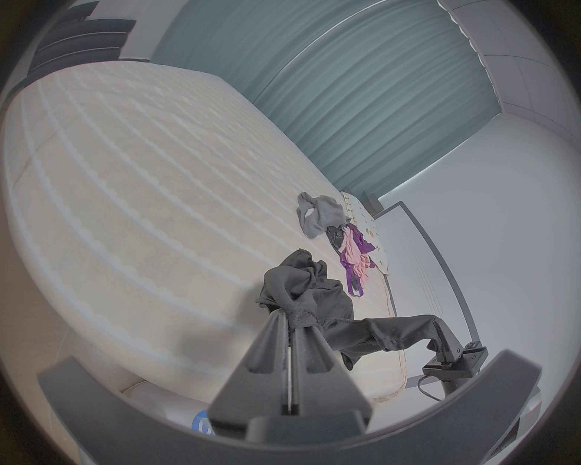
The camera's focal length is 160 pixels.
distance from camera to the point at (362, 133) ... 130 cm.
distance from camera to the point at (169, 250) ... 21 cm.
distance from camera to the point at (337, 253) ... 66 cm.
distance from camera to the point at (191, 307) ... 19 cm.
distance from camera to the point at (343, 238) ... 68 cm.
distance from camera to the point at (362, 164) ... 151 cm.
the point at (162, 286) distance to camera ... 18 cm.
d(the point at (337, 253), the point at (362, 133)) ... 135 cm.
